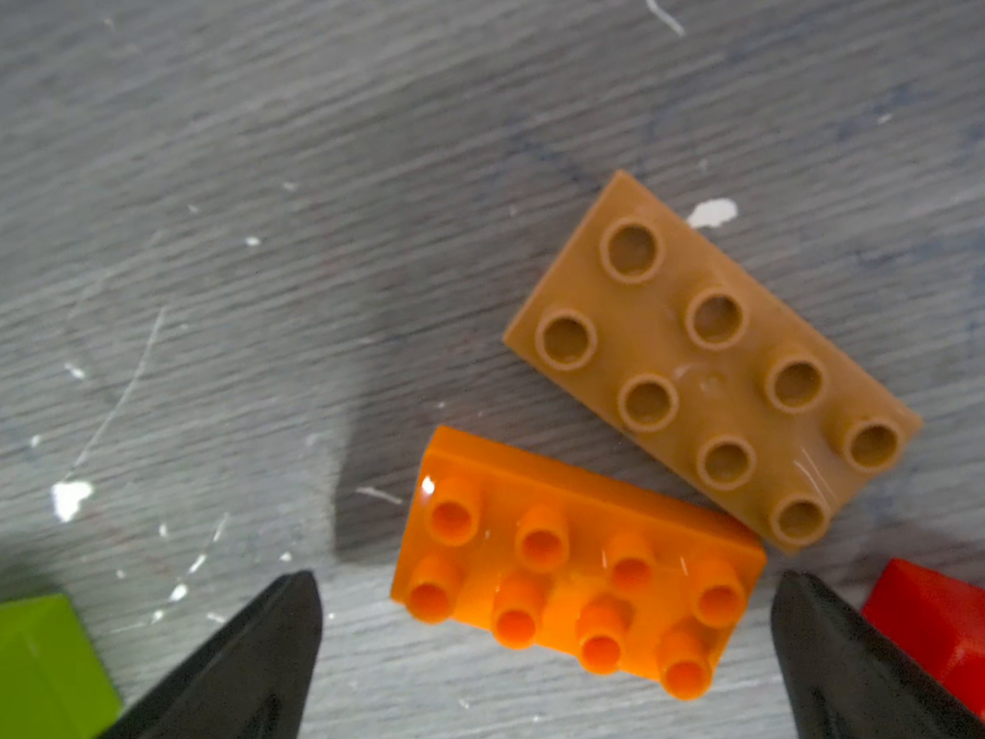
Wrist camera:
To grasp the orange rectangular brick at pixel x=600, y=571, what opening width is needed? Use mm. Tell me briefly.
To grasp the orange rectangular brick at pixel x=600, y=571, the gripper must open about 31 millimeters.
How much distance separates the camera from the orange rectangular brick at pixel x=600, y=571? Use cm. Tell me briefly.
The orange rectangular brick at pixel x=600, y=571 is at a depth of 8.9 centimeters.
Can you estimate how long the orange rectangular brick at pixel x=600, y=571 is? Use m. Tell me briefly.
The overall length of the orange rectangular brick at pixel x=600, y=571 works out to 0.059 meters.
